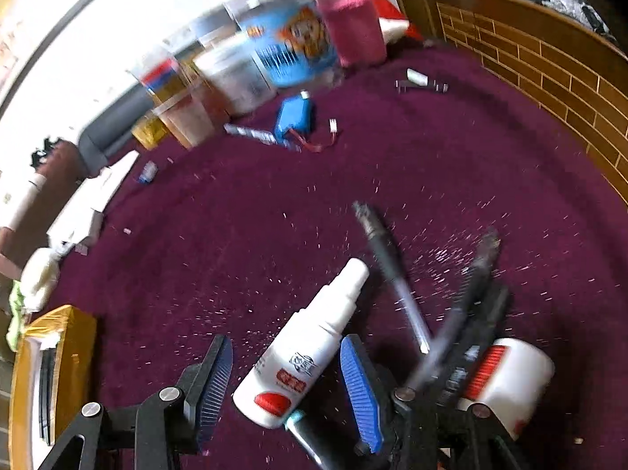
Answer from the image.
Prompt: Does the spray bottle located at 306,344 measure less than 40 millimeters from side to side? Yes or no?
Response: Yes

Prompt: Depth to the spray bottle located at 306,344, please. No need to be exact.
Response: Around 130 millimeters

